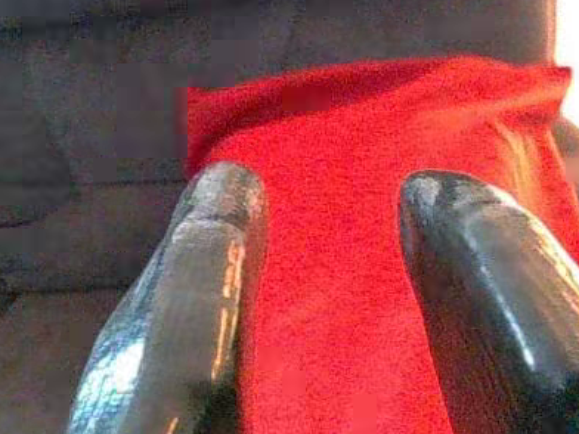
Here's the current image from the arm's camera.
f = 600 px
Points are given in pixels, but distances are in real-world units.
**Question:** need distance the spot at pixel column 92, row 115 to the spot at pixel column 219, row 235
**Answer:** 58.6 cm.

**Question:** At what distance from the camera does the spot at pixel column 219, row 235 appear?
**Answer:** 7.2 cm.

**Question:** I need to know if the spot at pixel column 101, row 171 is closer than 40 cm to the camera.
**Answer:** Nope.

